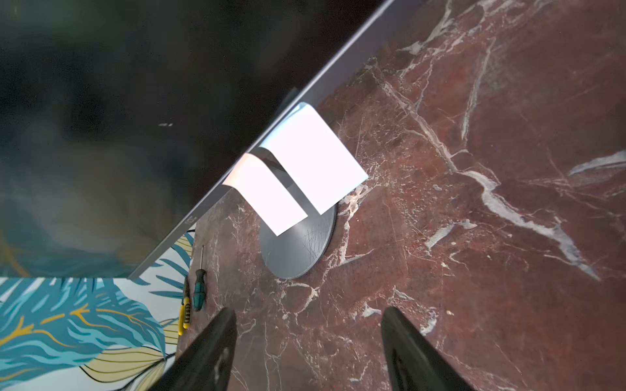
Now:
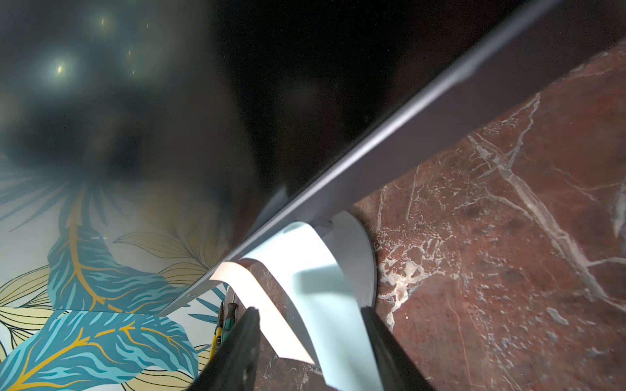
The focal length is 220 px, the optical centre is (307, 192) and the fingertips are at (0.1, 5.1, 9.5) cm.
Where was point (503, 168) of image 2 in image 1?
[413, 113]
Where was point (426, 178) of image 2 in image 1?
[368, 127]
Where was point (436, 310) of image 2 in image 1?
[376, 208]
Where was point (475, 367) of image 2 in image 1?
[398, 230]
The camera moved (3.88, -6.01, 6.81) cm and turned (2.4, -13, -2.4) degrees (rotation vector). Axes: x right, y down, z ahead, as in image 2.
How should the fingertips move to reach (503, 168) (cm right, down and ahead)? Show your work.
Match in image 1: (413, 113)
Lens distortion: small, but non-square pixels can throw off triangulation
Depth by eye: about 18.5 cm
Right of the camera: about 16.6 cm
Down from the camera: about -1.8 cm
From the fingertips = (right, down, depth) - fingertips = (16.6, -1.8, 18.5) - (0.1, 5.1, 9.5) = (16.5, -6.9, 9.0) cm
Would the fingertips close on that exact spot? no
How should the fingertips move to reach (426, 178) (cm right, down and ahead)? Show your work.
Match in image 1: (368, 127)
Lens distortion: small, but non-square pixels can throw off triangulation
Depth by eye: about 24.4 cm
Right of the camera: about 13.3 cm
Down from the camera: about -1.4 cm
From the fingertips = (right, down, depth) - fingertips = (13.3, -1.4, 24.4) - (0.1, 5.1, 9.5) = (13.2, -6.5, 14.9) cm
Would the fingertips close on that exact spot? no
